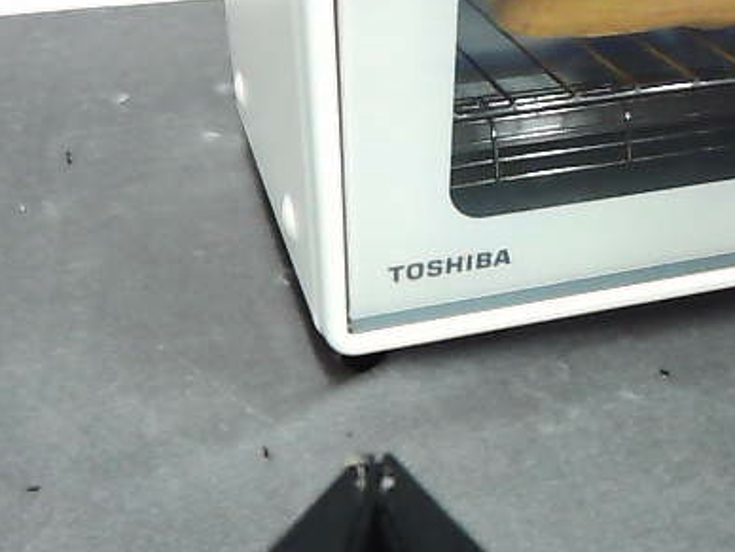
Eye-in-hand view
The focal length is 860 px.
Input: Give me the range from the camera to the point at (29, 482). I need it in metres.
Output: 0.275m.
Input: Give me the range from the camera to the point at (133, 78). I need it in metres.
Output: 0.564m.
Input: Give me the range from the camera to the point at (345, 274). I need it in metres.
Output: 0.267m.
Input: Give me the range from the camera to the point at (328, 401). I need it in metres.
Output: 0.303m.
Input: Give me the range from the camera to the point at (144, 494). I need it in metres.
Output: 0.269m.
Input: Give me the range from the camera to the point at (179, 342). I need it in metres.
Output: 0.334m.
